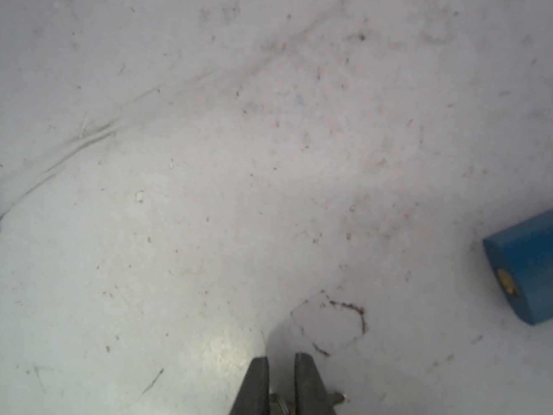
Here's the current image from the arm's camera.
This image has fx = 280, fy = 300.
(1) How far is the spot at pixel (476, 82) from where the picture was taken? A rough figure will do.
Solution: around 86 mm
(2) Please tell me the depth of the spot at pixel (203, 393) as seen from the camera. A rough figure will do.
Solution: around 105 mm
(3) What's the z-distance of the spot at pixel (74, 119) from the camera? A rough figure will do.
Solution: around 116 mm
